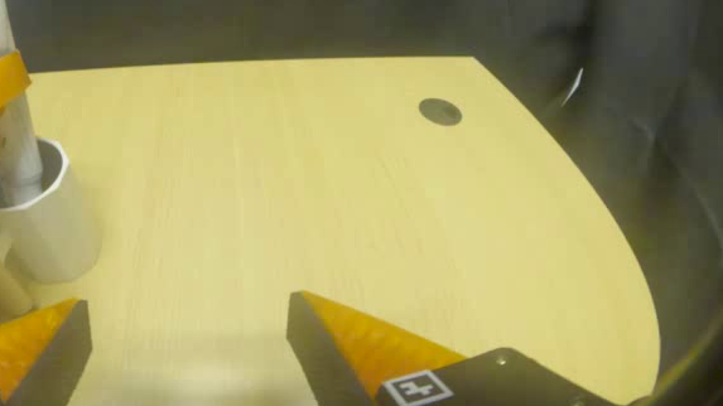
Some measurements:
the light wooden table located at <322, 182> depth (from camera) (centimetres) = 38.4
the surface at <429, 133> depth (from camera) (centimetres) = 46.6
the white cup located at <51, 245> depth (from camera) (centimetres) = 21.0
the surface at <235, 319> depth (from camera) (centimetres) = 27.3
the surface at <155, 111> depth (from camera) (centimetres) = 41.3
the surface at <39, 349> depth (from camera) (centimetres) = 8.7
